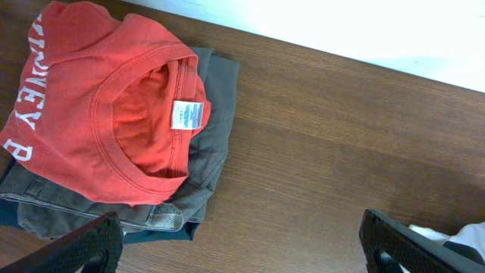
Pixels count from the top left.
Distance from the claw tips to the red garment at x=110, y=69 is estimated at 27 centimeters.
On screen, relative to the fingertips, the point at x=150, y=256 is lower.
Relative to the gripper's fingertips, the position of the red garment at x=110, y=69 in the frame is higher.
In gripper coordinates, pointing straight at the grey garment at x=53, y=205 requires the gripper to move down.
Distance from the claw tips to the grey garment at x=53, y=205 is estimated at 30 centimeters.
